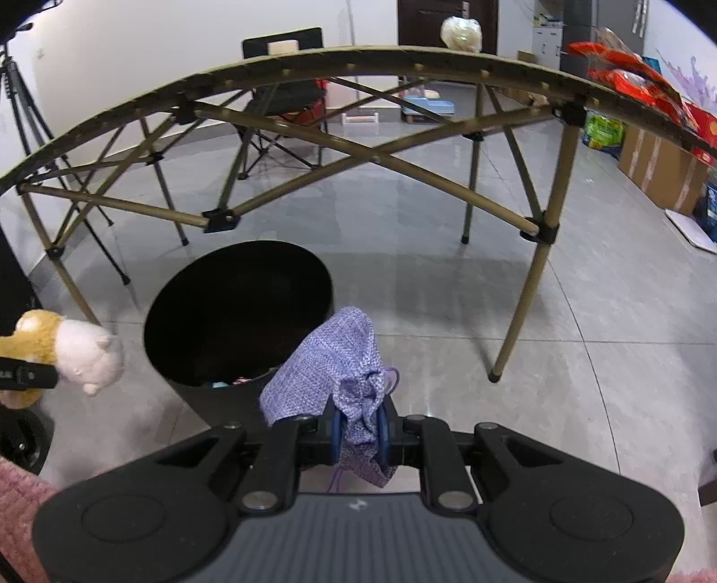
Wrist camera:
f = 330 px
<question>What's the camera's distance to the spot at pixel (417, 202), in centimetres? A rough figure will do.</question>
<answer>99</answer>
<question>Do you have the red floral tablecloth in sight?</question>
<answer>No.</answer>
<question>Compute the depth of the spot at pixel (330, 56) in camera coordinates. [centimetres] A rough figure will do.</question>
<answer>18</answer>
